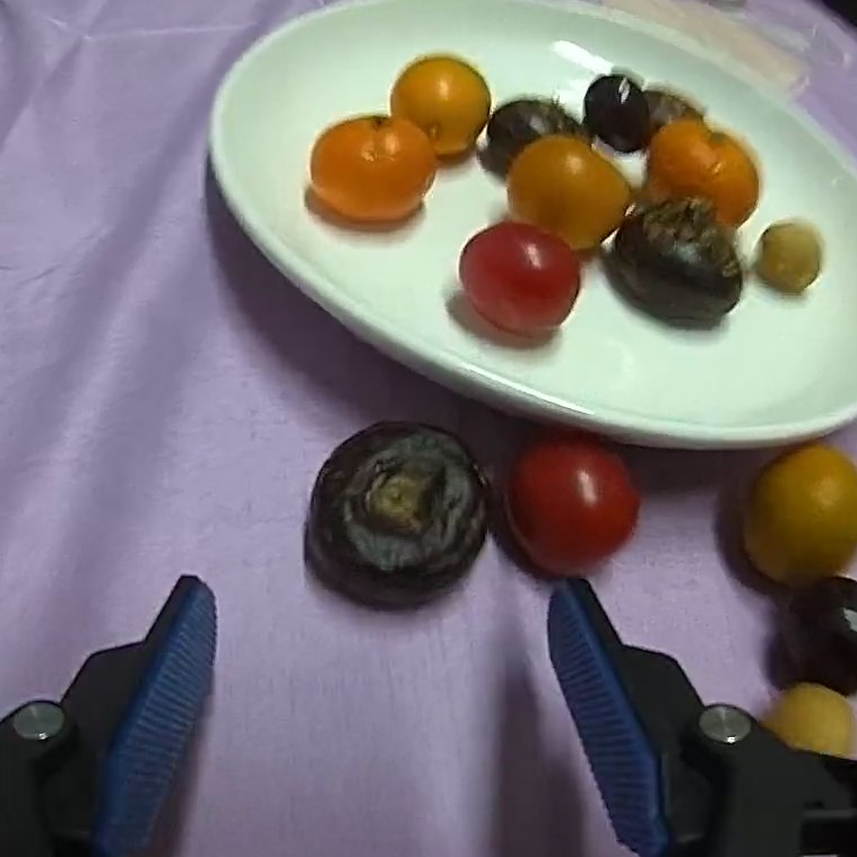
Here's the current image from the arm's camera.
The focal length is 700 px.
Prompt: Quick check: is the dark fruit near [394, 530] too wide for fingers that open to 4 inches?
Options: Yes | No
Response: No

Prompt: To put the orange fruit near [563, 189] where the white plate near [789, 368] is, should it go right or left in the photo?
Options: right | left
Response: right

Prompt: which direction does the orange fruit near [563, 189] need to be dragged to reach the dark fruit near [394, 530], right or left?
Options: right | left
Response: left

